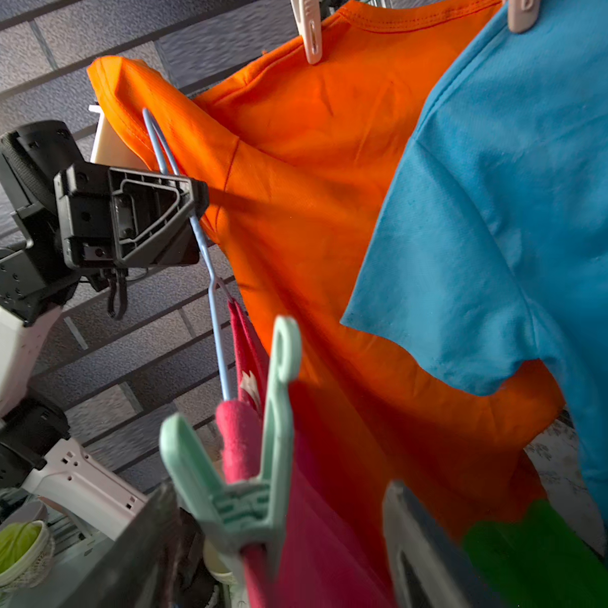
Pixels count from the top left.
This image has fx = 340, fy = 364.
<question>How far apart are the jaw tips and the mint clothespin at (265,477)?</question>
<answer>0.9 centimeters</answer>
